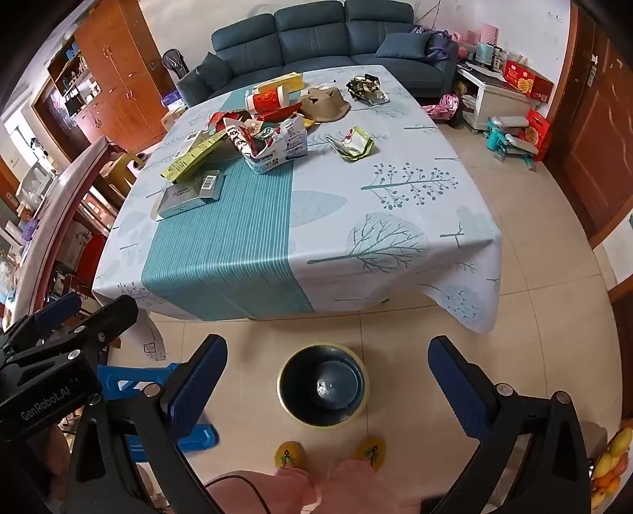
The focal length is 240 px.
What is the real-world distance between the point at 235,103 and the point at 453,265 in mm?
634

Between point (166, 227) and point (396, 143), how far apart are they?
36.9 cm

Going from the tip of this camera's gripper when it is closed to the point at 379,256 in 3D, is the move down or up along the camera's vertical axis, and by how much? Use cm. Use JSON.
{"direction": "up", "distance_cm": 5.2}

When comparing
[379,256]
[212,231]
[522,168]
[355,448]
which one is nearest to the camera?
[379,256]

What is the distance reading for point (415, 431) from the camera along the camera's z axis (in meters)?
0.66

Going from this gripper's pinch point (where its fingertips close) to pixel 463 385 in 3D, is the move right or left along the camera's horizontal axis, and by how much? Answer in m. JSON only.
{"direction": "right", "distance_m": 0.054}

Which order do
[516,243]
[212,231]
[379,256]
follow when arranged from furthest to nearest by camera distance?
[516,243] > [212,231] > [379,256]

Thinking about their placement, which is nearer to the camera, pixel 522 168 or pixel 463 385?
pixel 463 385

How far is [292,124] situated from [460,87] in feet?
6.64

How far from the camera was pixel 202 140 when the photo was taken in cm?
37.9

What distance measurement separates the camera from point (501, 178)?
110.5 centimetres

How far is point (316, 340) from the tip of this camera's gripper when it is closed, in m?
0.75

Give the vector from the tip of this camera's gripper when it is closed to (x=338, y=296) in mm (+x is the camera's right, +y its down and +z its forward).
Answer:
(13, -2, 203)

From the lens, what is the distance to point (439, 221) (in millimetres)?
246

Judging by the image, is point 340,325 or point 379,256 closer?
point 379,256

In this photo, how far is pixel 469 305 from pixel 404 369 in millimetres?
528

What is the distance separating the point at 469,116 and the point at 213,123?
1779 millimetres

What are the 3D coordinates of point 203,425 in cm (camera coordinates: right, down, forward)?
(-49.0, 60.5, 71.9)

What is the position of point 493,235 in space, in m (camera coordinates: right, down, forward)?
(0.191, -0.042, 0.232)

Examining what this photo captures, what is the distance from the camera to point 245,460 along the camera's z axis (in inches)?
26.21

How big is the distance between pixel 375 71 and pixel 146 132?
107.14 inches

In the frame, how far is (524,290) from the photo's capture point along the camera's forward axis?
80.4 cm

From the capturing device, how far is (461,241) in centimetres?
23.5

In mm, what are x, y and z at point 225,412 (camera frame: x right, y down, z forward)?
(-393, 539, 757)

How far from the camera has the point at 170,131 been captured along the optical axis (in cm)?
50.5

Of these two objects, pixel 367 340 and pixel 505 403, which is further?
pixel 367 340

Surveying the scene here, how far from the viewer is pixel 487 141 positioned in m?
1.28
